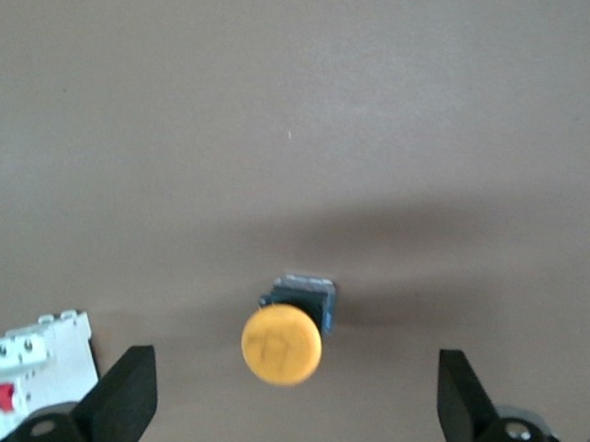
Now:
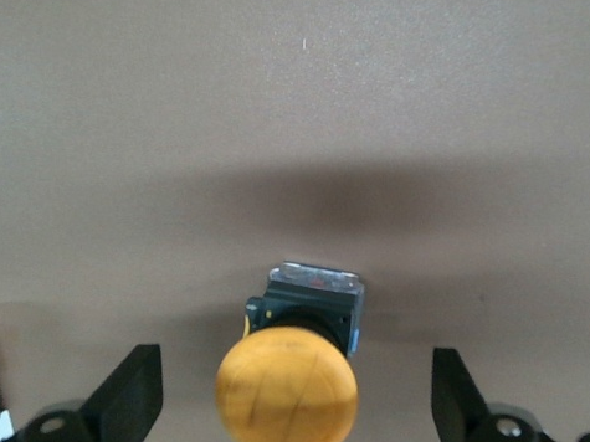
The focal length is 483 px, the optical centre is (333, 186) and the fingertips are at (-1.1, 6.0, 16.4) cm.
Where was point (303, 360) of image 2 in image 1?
[289, 322]
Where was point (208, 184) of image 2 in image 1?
[232, 226]
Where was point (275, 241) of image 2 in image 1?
[277, 261]
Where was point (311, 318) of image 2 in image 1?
[297, 304]
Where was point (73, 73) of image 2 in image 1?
[145, 160]
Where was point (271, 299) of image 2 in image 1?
[274, 296]
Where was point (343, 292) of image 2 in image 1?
[320, 291]
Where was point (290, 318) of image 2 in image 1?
[284, 303]
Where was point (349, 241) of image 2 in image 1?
[326, 259]
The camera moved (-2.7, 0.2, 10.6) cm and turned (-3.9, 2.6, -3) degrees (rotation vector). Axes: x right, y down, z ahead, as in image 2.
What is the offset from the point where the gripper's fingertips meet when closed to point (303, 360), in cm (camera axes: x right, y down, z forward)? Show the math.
Same point in image 1: (289, 322)
Lens distortion: small
Without the rotation = (289, 322) rotated by (3.9, -2.6, 3) degrees = (262, 285)
Disparity in y = 285 - 360 = -75 px
Pixels from centre = 285 - 186 = 99 px
Depth = (focal length * move down - pixels from centre * move ahead) / disparity = (483 * 0.2 - 99 * 10.6) / (-75) = (96.6 - 1049.4) / (-75) = -952.8 / (-75) = 12.7 cm
Right of the camera = (x - centre x) * depth / focal length = (303 - 333) * 12.7 / 483 = -0.8 cm
Down from the camera = (y - centre y) * depth / focal length = (360 - 186) * 12.7 / 483 = 4.6 cm
Offset = (right, down, depth) - fingertips = (-0.8, 4.6, 12.7) - (-1.1, 6.0, 16.4) = (0.3, -1.4, -3.7) cm
Is that point where the fingertips would close? maybe
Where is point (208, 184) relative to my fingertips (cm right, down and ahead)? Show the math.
Same point in image 1: (232, 226)
Lens distortion: small
Without the rotation = (232, 226) rotated by (3.9, -2.6, 3) degrees = (208, 187)
Disparity in y = 187 - 184 = 3 px, too small to triangulate
Estimated depth ≈ 19.8 cm
Right of the camera = (x - centre x) * depth / focal length = (208 - 333) * 19.8 / 483 = -5.1 cm
Down from the camera = (y - centre y) * depth / focal length = (184 - 186) * 19.8 / 483 = -0.1 cm
Offset = (right, down, depth) - fingertips = (-5.1, -0.1, 19.8) - (-1.1, 6.0, 16.4) = (-4.0, -6.1, 3.4) cm
Is that point where the fingertips would close? no
